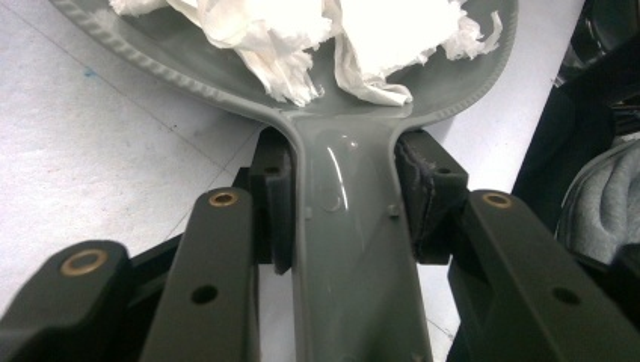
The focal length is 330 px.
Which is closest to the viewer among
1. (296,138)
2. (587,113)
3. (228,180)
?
(296,138)

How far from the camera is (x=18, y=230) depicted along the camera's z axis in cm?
8.6

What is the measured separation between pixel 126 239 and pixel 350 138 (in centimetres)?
7.1

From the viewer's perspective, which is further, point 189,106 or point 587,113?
point 587,113

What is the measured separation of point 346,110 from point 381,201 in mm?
39

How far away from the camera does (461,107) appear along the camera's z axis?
9.8 cm

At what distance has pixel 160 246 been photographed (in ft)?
0.23

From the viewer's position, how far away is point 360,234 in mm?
80

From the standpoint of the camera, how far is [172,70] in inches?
2.99

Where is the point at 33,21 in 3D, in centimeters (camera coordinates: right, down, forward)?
(-8.6, -4.8, 9.8)

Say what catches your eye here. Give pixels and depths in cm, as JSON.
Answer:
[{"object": "paper", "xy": [363, 38], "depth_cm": 9.5}]

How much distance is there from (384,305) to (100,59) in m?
0.11

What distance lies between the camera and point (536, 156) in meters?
0.28

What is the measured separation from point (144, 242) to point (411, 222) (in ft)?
0.25

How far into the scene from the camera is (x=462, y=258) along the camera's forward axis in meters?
0.07

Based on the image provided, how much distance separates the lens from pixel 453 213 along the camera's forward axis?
0.252 ft

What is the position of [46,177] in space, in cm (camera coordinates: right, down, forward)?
(-7.7, -0.1, 9.1)

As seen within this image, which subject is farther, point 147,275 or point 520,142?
point 520,142
